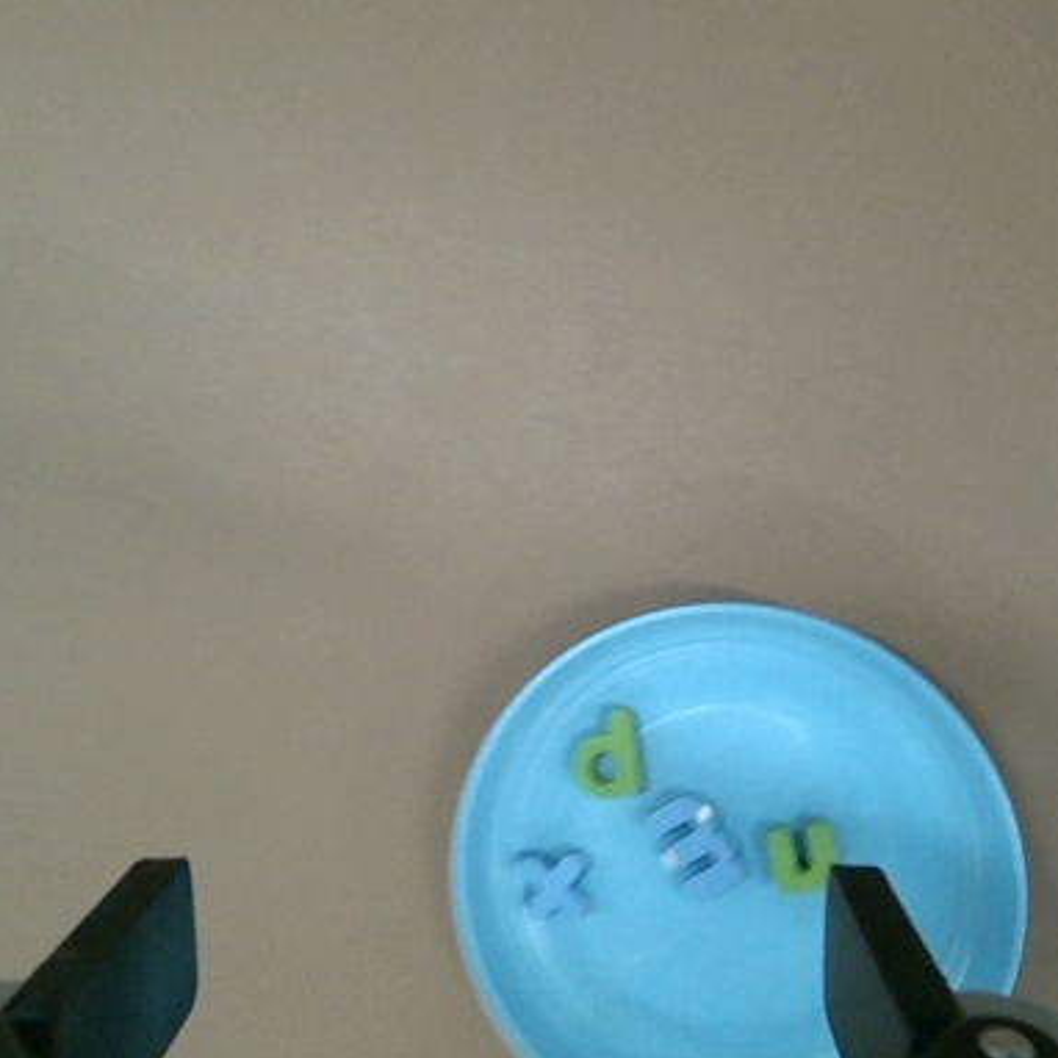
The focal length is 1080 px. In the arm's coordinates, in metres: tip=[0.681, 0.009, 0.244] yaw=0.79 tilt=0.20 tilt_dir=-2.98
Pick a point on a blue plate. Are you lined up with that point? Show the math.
Blue plate: pixel (663, 804)
Where the gripper would land: (658, 704)
Gap right in the picture ≈ 0.001 m
Gap up in the picture ≈ -0.038 m
Picture right, in the arm's axes = (cos(yaw), sin(yaw)) = (cos(0.79), sin(0.79)) = (0.704, 0.710)
Picture up, in the arm's axes = (-sin(yaw), cos(yaw)) = (-0.710, 0.704)
Move = gap right · picture right + gap up · picture up = 0.001 · (0.704, 0.710) + (-0.038) · (-0.710, 0.704) = (0.028, -0.026) m
New position = tip + move = (0.681, 0.009) + (0.028, -0.026) = (0.709, -0.017) m
Length of the move = √(0.028² + (-0.026)²) = 0.038 m
Lined up (within 0.02 m)? 0.038 ≥ 0.02, so no
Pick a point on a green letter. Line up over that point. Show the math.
Green letter: pixel (607, 757)
Where the gripper would land: (658, 704)
Gap right in the picture ≈ -0.020 m
Gap up in the picture ≈ -0.021 m
Picture right, in the arm's axes = (cos(yaw), sin(yaw)) = (cos(0.79), sin(0.79)) = (0.704, 0.710)
Picture up, in the arm's axes = (-sin(yaw), cos(yaw)) = (-0.710, 0.704)
Move = gap right · picture right + gap up · picture up = -0.020 · (0.704, 0.710) + (-0.021) · (-0.710, 0.704) = (0.001, -0.029) m
New position = tip + move = (0.681, 0.009) + (0.001, -0.029) = (0.682, -0.020) m
Length of the move = √(0.001² + (-0.029)²) = 0.029 m
Lined up to begin with (within 0.02 m)? 0.029 ≥ 0.02, so no
